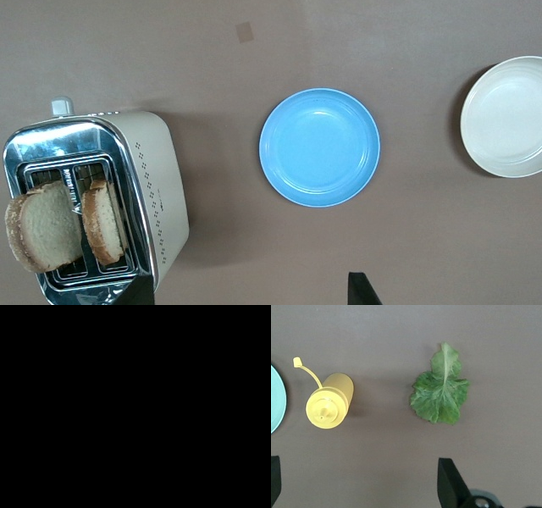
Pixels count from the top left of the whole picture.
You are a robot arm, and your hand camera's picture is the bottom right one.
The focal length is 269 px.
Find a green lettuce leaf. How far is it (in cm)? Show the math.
Position in the image: (440, 397)
Edges: (427, 420), (458, 353)
Apparent span = sqrt((458 - 427)^2 + (420 - 353)^2) = 74 px
Real span ≈ 15.5 cm
Depth = focal length * real span / apparent span = 269 * 15.5 / 74 = 56.3 cm
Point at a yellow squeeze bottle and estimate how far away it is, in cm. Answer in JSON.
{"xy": [329, 400], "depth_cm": 39.6}
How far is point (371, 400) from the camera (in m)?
0.573
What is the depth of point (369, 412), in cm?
57.6
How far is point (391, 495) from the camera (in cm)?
60.1
